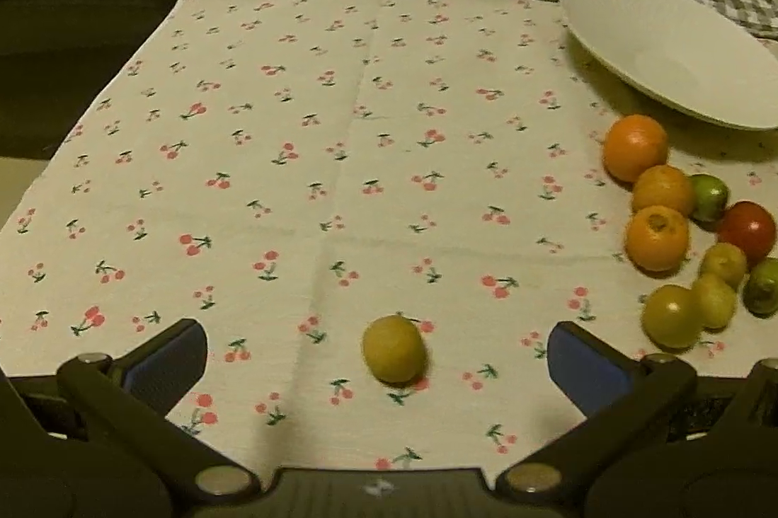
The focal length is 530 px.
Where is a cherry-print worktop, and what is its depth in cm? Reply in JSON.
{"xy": [313, 149], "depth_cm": 30.1}
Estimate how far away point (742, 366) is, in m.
0.204
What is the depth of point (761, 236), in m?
0.230
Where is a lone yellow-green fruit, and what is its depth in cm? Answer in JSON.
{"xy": [393, 349], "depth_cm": 20.0}
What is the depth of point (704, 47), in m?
0.385
